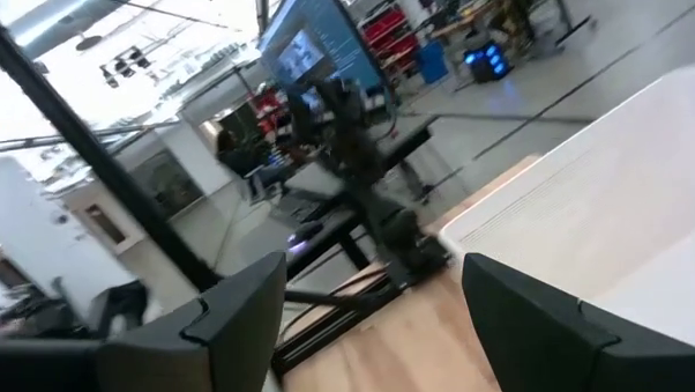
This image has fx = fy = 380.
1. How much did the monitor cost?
I can't tell what the monitor cost from a photo.
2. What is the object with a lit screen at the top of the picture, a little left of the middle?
It is a computer monitor.
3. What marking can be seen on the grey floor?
Dark straight lines
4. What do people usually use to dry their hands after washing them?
A towel
5. In terms of depth, which comes first from the camera: the surface at [163, 132] or the surface at [297, 334]?
The surface at [297, 334].
6. What distance separates the bin at [617, 226] from the camera in meters?
Approx. 0.50 meters.
